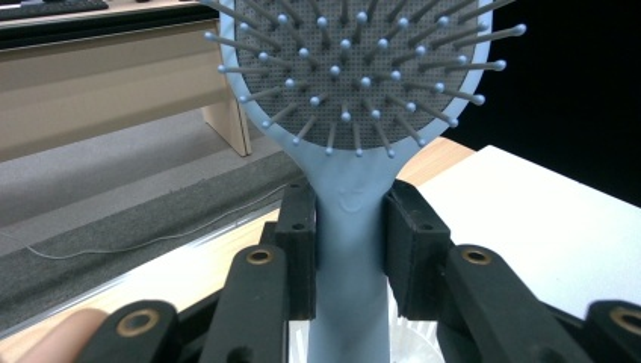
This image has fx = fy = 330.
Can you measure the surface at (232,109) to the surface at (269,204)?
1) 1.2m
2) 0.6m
2
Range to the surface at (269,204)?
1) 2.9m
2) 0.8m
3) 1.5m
3
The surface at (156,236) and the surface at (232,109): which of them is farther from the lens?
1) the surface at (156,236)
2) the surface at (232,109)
2
